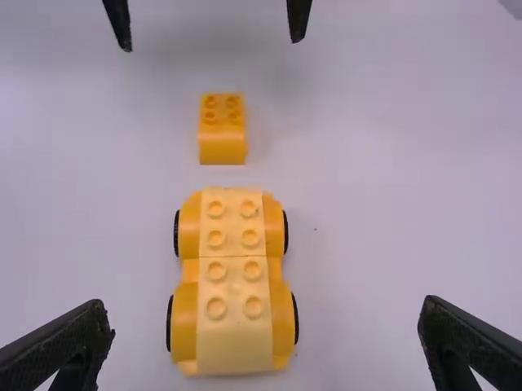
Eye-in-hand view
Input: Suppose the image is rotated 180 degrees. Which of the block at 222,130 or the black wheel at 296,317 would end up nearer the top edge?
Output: The black wheel.
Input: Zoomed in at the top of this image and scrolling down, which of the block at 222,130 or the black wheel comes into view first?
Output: The block.
